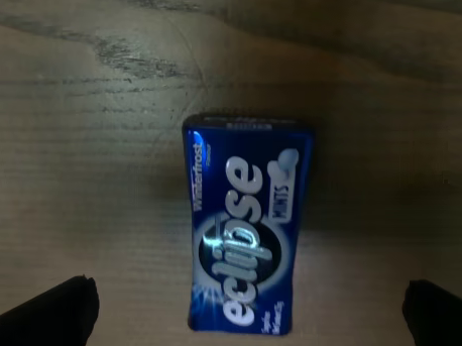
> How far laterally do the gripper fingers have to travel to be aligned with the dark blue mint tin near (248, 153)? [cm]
Lining my fingers up with the dark blue mint tin takes a sideways move of 0.2 cm to the left.
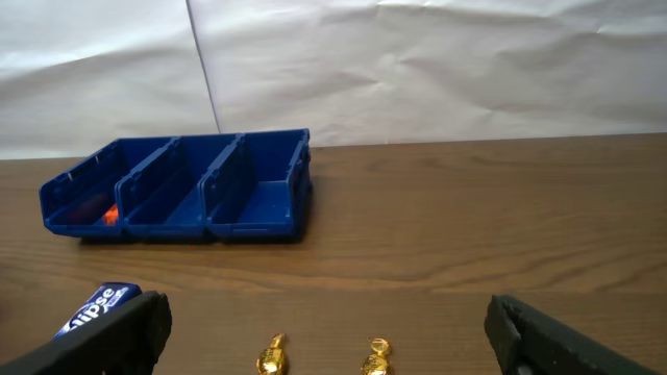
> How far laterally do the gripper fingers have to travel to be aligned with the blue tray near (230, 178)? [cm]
Lining my fingers up with the blue tray takes a sideways move of 13.2 cm to the left.
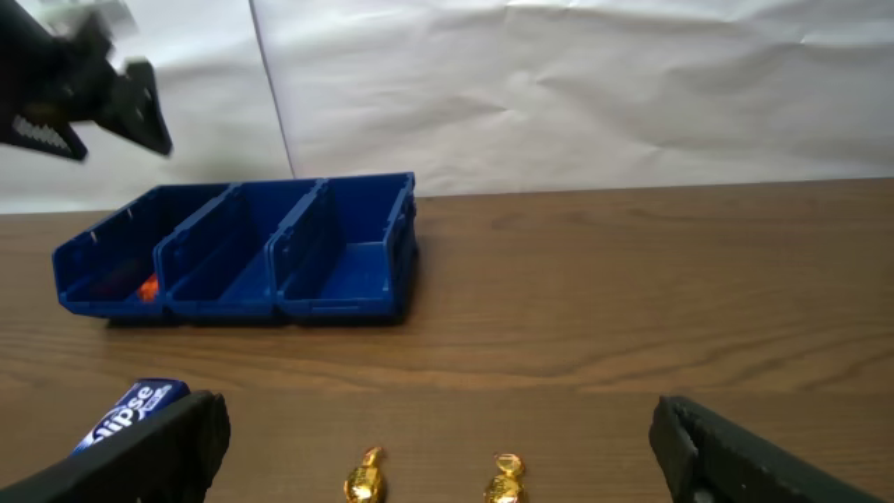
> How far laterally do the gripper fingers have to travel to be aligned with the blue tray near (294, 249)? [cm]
Lining my fingers up with the blue tray takes a sideways move of 13.6 cm to the left.
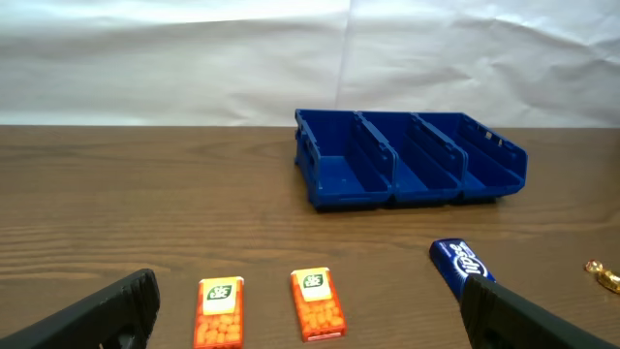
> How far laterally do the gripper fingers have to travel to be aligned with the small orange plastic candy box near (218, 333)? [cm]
Lining my fingers up with the small orange plastic candy box near (218, 333) takes a sideways move of 7.2 cm to the left.
